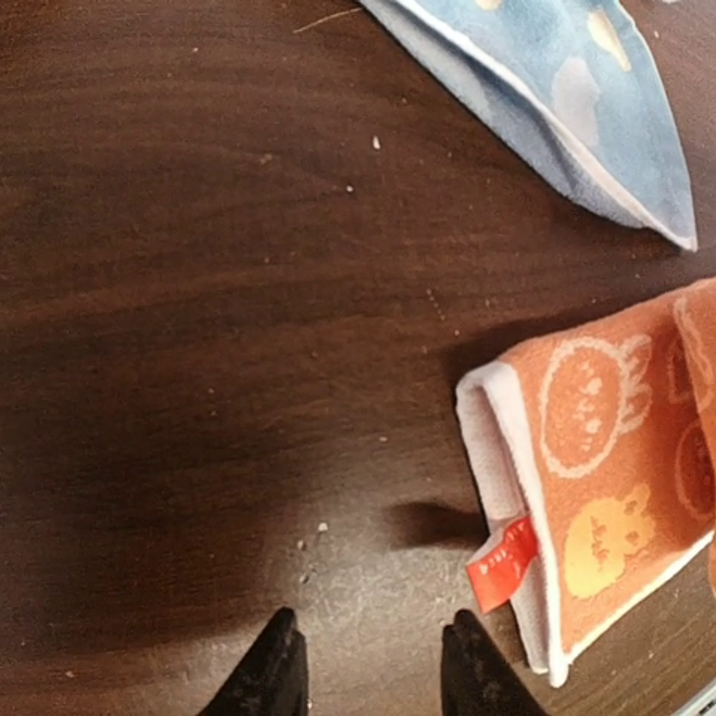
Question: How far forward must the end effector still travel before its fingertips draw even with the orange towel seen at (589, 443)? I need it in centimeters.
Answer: About 8.0 cm

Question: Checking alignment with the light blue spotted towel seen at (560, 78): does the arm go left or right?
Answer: Right

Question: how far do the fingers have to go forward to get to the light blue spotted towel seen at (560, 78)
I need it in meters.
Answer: About 0.142 m

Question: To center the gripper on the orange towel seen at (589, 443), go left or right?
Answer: Right

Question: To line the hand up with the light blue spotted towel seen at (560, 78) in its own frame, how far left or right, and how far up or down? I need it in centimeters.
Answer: Right 7.5 cm, then up 12.6 cm

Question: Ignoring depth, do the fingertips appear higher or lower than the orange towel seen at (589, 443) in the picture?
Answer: Lower

